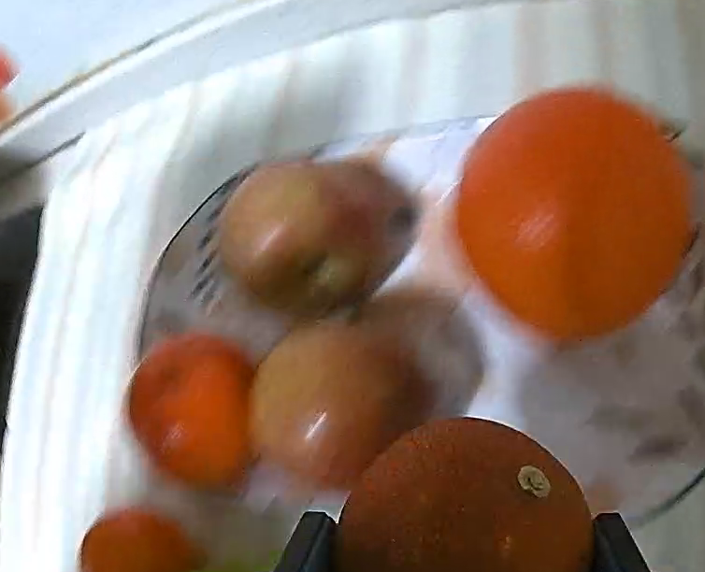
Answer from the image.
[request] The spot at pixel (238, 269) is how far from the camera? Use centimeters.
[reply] about 22.0 cm
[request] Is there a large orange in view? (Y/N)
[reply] Y
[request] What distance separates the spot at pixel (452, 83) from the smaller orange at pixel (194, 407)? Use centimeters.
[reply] about 19.5 cm
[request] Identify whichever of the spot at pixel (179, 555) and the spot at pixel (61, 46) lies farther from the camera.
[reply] the spot at pixel (61, 46)
